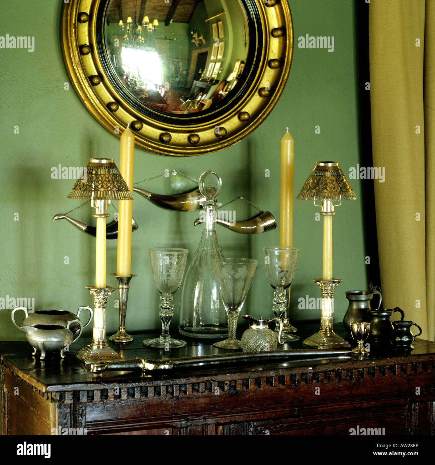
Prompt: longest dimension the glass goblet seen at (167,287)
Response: Roughly 0.7ft.

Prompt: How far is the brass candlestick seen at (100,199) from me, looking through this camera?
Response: Roughly 5.1ft.

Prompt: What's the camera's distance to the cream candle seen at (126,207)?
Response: Roughly 5.6ft.

